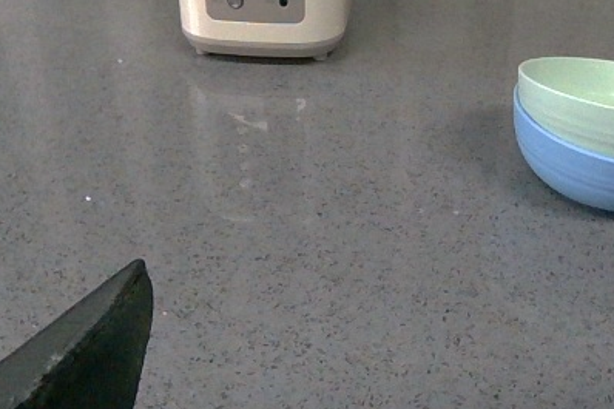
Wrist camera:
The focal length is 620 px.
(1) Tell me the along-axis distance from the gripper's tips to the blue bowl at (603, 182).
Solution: About 218 millimeters
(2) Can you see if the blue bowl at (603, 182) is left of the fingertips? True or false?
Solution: False
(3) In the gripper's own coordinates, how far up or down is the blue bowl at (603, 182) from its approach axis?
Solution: 121 millimeters down
